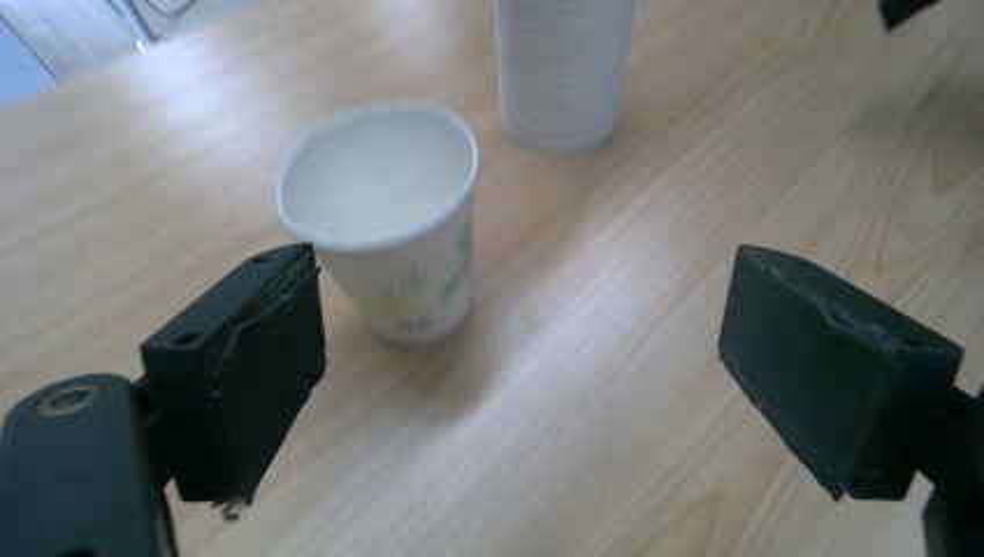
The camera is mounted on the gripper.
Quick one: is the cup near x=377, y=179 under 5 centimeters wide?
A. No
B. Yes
A
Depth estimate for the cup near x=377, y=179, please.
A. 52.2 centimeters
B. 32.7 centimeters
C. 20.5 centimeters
C
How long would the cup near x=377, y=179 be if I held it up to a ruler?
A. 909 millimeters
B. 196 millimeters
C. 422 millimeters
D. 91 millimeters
D
